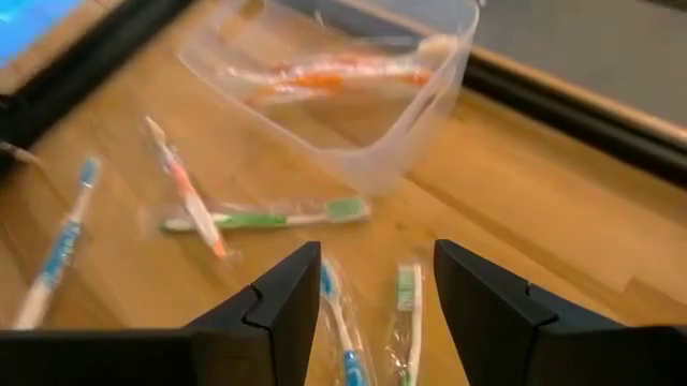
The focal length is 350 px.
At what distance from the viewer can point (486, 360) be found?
7.4 cm

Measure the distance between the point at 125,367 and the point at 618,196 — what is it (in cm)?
27.4

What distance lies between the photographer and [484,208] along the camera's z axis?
0.793 ft

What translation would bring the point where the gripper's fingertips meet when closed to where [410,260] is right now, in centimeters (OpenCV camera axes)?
(3.1, 2.8, 12.9)

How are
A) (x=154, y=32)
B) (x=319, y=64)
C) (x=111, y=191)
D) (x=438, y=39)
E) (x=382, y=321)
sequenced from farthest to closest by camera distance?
(x=154, y=32) → (x=111, y=191) → (x=319, y=64) → (x=438, y=39) → (x=382, y=321)

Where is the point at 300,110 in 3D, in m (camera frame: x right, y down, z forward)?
(-0.045, -0.073, 0.312)

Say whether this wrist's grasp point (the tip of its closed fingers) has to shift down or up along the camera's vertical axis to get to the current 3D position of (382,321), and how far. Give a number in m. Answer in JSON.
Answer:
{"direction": "down", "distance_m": 0.065}

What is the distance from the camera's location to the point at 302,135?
11.88 inches

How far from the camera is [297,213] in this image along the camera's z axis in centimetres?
27.1

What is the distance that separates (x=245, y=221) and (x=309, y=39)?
19.4cm

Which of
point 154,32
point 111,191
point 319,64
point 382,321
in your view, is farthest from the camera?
point 154,32

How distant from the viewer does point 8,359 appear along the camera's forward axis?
0.04m

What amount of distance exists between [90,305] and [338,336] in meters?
0.21

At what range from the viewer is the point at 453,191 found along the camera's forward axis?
25.2cm

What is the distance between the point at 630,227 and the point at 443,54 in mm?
165

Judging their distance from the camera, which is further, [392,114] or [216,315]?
[392,114]

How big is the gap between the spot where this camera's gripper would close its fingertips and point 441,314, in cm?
13.3

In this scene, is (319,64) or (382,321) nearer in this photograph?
(382,321)

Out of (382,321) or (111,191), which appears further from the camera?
(111,191)

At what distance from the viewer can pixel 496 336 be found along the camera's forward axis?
70 mm

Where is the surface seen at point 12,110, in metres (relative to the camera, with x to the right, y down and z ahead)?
(-0.376, -0.091, 0.382)

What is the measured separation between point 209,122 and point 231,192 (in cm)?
8.6

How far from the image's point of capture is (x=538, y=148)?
0.25 meters

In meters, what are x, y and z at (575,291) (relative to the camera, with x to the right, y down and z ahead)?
(0.136, 0.059, 0.207)

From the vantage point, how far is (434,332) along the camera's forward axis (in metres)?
0.21

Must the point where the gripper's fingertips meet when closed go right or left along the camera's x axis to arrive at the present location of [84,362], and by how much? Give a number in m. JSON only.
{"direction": "left", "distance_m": 0.037}

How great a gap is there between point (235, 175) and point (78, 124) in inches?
8.69
